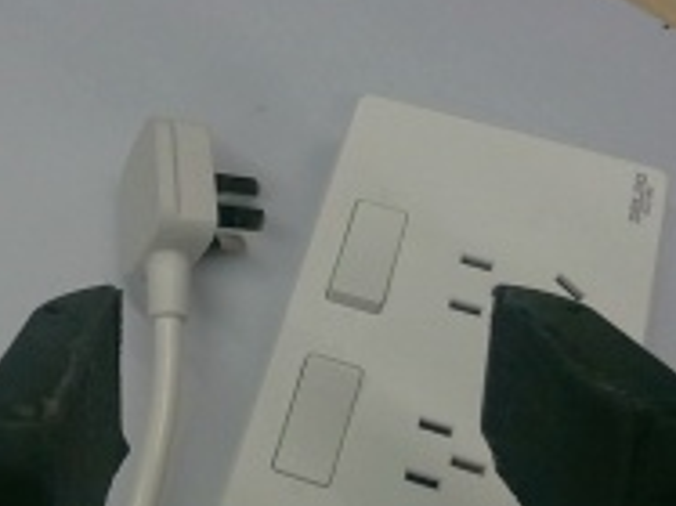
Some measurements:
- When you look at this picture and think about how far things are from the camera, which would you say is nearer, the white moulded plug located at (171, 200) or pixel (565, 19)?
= white moulded plug located at (171, 200)
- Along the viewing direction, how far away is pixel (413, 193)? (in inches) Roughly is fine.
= 8
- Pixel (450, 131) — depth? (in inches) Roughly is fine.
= 9
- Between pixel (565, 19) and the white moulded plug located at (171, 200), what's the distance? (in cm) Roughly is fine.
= 15
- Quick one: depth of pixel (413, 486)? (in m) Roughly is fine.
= 0.18
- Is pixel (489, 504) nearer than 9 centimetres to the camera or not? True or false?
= False
